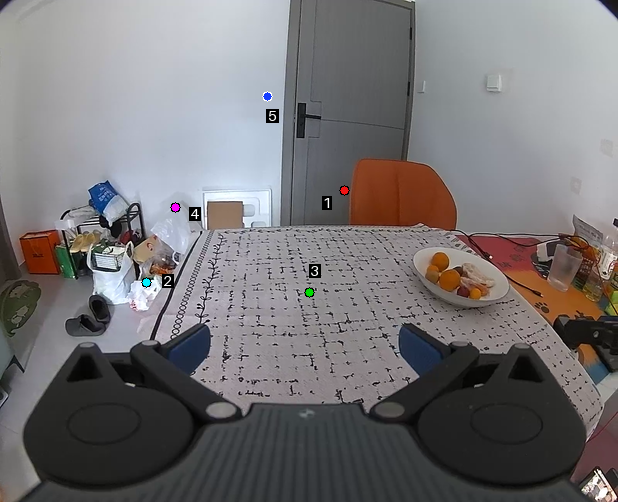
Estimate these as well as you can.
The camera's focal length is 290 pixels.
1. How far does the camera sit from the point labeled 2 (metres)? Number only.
1.53
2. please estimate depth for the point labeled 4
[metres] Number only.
1.70
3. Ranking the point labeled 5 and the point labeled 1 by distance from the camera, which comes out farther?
point labeled 1
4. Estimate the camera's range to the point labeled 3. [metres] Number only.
0.48
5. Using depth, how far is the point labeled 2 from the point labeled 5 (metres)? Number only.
1.37
